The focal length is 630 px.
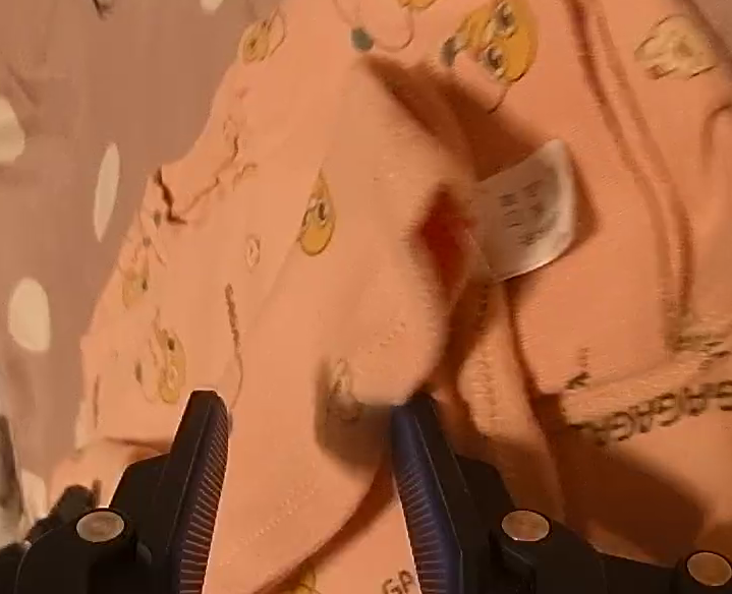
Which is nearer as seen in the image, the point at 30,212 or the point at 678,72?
the point at 678,72

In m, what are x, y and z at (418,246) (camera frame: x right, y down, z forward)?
(0.010, -0.009, 0.118)

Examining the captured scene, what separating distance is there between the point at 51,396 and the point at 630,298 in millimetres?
516

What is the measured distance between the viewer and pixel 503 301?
122 millimetres

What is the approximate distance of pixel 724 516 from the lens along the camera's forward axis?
0.09 metres

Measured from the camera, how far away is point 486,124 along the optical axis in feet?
0.42

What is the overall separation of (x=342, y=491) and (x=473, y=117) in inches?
3.48

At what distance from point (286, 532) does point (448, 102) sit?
0.11 meters

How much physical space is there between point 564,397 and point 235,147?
0.549 feet

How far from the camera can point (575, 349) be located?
11.2 centimetres

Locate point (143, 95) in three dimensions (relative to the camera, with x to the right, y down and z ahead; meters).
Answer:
(-0.142, -0.129, 0.370)

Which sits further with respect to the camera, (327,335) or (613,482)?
(327,335)

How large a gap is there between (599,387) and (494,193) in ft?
0.14

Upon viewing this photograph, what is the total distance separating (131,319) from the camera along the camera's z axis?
0.32 meters

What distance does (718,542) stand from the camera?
0.09 metres

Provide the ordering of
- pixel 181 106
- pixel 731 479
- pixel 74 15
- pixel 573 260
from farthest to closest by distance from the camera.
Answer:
pixel 74 15 > pixel 181 106 > pixel 573 260 > pixel 731 479

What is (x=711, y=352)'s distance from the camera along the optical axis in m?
0.09

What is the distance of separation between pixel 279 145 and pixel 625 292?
0.442 ft

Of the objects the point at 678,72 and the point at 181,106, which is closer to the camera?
the point at 678,72

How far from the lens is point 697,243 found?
0.10 metres

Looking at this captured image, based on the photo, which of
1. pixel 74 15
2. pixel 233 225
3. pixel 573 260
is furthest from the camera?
pixel 74 15

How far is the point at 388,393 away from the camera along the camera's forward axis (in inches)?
4.95

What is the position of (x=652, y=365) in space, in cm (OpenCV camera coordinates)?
(5.0, 1.2, 10.1)
